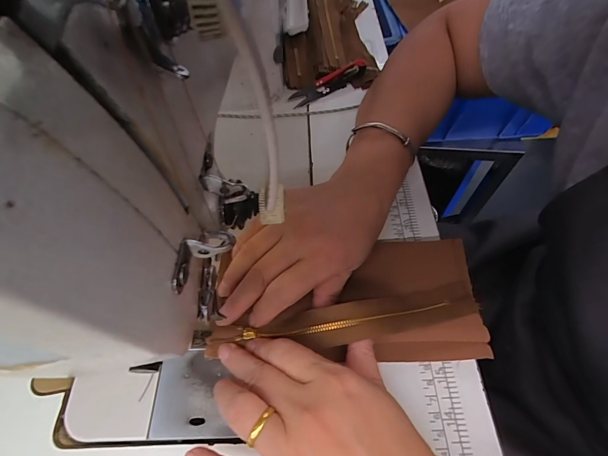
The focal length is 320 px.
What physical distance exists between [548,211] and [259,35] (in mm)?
303

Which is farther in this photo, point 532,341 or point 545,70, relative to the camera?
point 532,341

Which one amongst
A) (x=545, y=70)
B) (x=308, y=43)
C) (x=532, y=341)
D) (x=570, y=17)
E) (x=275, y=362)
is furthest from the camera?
(x=308, y=43)

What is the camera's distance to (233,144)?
35.0 centimetres

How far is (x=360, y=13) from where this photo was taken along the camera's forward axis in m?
0.482

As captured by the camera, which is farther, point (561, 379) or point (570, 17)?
point (561, 379)

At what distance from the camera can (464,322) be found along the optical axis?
9.44 inches

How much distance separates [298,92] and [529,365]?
0.409 meters

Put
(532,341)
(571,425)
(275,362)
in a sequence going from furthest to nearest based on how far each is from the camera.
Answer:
(532,341) → (571,425) → (275,362)

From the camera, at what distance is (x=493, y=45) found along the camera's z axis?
279mm

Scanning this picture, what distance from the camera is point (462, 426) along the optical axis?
21.1 centimetres

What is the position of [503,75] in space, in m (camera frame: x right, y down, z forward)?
(0.178, -0.136, 0.284)

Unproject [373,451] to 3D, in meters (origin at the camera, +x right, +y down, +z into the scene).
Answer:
(0.035, 0.110, 0.158)

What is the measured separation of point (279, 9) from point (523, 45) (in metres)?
0.306

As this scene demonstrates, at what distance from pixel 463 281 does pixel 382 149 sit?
12.8cm

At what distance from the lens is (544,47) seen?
249 mm

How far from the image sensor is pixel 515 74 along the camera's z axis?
0.908 ft

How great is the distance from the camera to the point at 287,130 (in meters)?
0.359

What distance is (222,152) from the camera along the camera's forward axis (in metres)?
0.342

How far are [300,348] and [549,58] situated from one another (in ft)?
0.950

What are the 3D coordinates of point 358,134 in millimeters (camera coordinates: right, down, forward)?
(50, -85, 290)

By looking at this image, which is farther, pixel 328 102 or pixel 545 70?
pixel 328 102

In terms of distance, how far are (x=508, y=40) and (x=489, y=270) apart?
0.896ft
